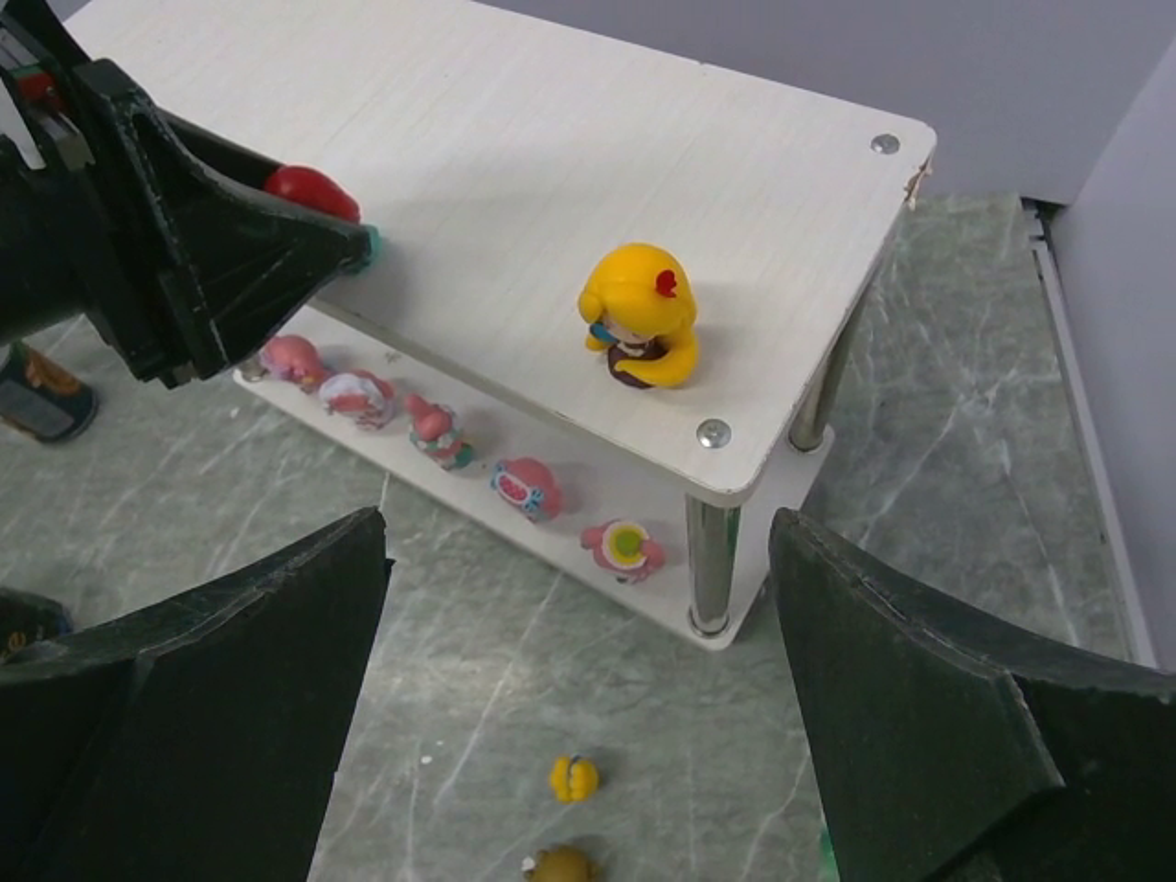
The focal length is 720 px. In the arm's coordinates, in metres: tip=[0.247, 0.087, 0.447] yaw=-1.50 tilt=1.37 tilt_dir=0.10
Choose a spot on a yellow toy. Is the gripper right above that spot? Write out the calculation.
Yellow toy: at (638, 311)
Going straight down, the gripper lands at: (684, 740)
Gap right in the picture ~ 0.010 m (measured in the arm's xy plane; from this camera angle, the point appears left of the landing spot)
Gap up in the picture ~ 0.087 m
Picture right, in the arm's axes = (cos(yaw), sin(yaw)) = (cos(-1.50), sin(-1.50)) = (0.071, -0.997)
Picture up, in the arm's axes = (-sin(yaw), cos(yaw)) = (0.997, 0.071)
Move = gap right * picture right + gap up * picture up = 0.010 * (0.071, -0.997) + 0.087 * (0.997, 0.071) = (0.087, -0.004) m
Target = tip + move = (0.247, 0.087) + (0.087, -0.004) = (0.334, 0.083) m
Length of the move = sqrt(0.087**2 + (-0.004)**2) = 0.087 m
Lined up (within 0.02 m)? 0.087 >= 0.02, so no
